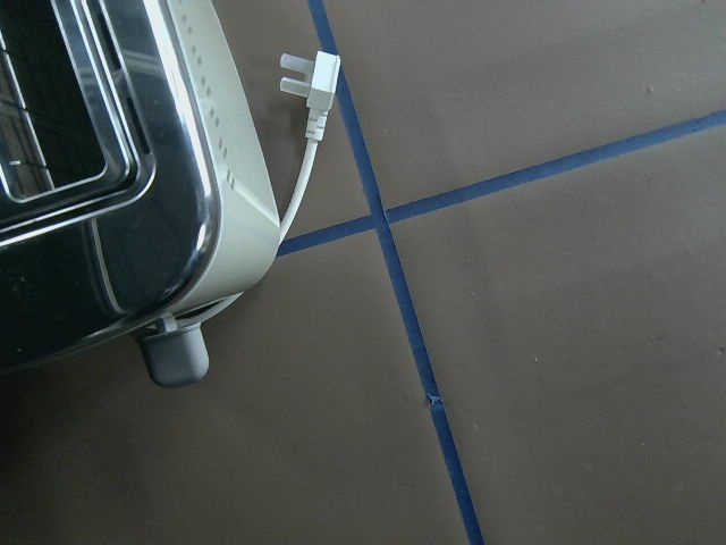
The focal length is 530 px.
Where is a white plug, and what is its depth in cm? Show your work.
Position in the image: (319, 82)
Opposite edges: (310, 60), (310, 137)
Size in the image = 137 - 60 = 77 px
Real size: about 4.7 cm
Distance = focal length * real size / size in the image = 530 * 4.7 / 77 = 32.4 cm
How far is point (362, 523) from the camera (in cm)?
37.2
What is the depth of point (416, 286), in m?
0.367
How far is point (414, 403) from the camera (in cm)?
36.9
